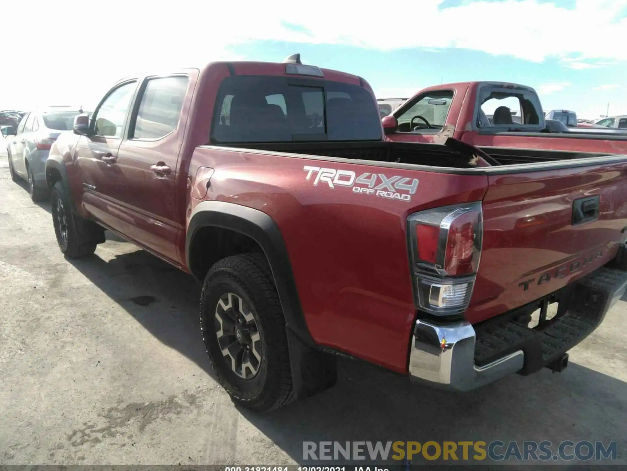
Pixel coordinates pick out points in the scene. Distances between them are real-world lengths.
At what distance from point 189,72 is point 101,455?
2.38 meters

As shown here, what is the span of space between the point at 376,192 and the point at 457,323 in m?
0.58

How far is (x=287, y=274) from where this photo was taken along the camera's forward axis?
224 cm

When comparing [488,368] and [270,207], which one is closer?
[488,368]

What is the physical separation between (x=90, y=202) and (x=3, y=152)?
18.1 meters

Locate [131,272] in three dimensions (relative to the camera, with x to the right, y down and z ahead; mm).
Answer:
(-1921, 390, 5034)

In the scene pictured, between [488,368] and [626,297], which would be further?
[626,297]

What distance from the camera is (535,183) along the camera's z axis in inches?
76.9

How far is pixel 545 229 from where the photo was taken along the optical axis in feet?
6.87

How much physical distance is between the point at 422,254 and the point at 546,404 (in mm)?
1770

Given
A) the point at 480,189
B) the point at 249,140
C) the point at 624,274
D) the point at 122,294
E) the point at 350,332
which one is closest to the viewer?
the point at 480,189

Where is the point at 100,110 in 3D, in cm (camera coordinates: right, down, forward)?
(-203, -118, 455)

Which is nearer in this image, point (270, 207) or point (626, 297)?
point (270, 207)

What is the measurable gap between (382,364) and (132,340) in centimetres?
231

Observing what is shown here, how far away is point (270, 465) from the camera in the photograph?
2.38 metres

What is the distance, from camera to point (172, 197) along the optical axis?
315cm

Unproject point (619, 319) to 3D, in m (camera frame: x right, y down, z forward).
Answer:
(2.59, 0.71, 4.06)

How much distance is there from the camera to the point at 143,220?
141 inches

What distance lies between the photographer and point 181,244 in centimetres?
316

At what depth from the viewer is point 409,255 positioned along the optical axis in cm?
179

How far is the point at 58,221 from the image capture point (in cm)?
537

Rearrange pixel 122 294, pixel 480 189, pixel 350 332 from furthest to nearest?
1. pixel 122 294
2. pixel 350 332
3. pixel 480 189

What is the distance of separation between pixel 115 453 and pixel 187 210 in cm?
141
